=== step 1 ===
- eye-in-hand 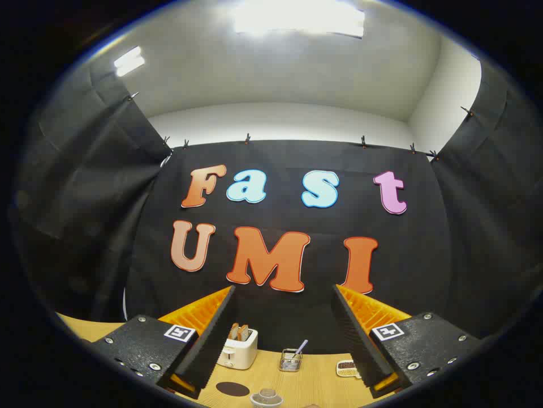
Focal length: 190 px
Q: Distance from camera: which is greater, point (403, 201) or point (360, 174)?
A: The farther one is point (360, 174).
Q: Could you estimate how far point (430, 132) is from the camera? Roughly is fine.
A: I'd say 141cm.
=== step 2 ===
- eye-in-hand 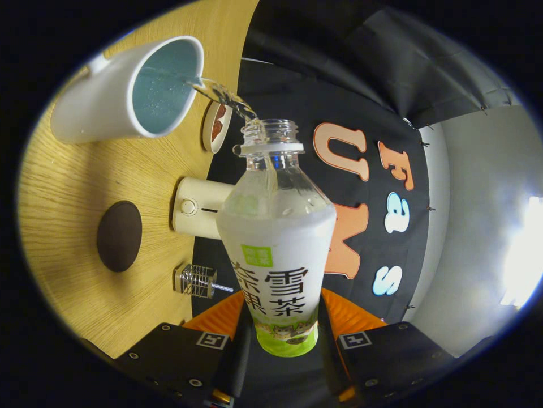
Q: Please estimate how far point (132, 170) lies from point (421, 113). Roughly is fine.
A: Around 147cm.
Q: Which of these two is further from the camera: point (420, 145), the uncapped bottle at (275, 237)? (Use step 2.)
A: It would be point (420, 145).
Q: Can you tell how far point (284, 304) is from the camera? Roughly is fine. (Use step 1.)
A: I'd say 62cm.
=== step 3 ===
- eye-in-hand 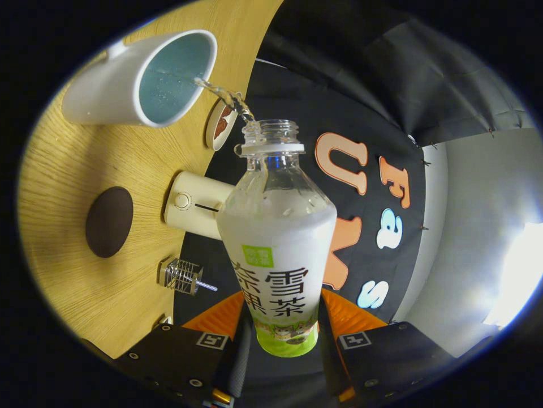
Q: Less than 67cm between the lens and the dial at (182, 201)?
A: Yes.
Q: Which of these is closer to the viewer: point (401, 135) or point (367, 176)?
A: Should be point (367, 176).
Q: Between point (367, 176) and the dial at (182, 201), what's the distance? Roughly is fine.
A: It comes to 76cm.
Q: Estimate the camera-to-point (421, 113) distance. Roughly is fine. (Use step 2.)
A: It's 78cm away.
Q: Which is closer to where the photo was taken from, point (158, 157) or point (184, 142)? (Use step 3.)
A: Closer: point (158, 157)
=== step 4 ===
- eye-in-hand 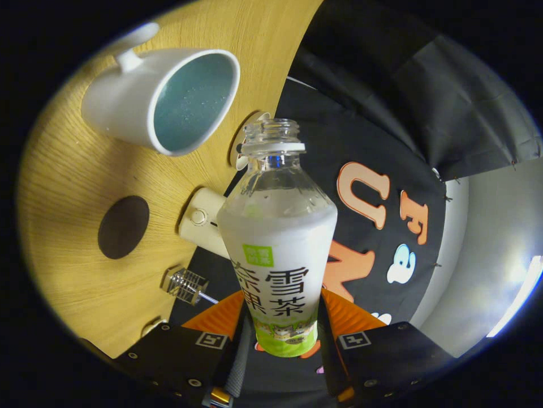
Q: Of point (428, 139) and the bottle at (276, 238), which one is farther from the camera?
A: Farther: point (428, 139)
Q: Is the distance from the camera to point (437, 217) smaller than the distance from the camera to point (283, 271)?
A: No.
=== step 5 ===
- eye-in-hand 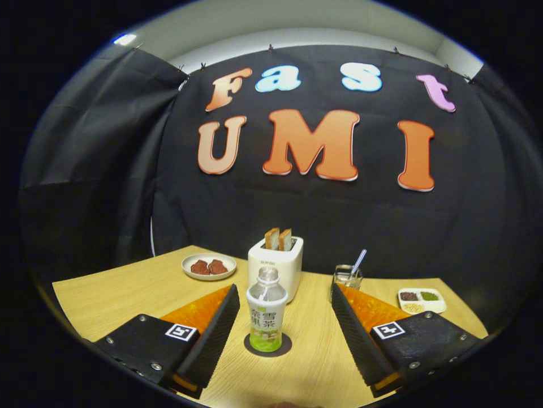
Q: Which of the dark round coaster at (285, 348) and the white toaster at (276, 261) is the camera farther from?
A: The more distant is the white toaster.
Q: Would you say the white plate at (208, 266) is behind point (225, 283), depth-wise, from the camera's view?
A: Yes.
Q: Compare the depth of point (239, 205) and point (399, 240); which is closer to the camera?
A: Point (399, 240), I think.
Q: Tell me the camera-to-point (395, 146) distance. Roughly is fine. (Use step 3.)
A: The camera is 87cm from point (395, 146).
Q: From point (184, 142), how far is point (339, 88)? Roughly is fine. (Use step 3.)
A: The distance is about 84cm.
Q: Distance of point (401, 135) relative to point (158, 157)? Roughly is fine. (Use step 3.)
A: About 130cm.
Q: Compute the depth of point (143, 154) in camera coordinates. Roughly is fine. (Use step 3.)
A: I'd estimate 22cm.
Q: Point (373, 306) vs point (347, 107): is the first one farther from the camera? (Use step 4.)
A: No.
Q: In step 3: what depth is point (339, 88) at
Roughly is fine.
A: About 73cm.
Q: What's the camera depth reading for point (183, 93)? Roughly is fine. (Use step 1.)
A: It's about 191cm away.
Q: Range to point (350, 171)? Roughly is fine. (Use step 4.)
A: Estimated at 75cm.
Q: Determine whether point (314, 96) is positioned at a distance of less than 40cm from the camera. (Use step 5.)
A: No.
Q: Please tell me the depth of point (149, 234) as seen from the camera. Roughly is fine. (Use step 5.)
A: Point (149, 234) sits about 91cm away.
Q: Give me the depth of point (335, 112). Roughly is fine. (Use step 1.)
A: Roughly 195cm.
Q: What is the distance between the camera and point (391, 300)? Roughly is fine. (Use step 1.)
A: Depth: 53cm.
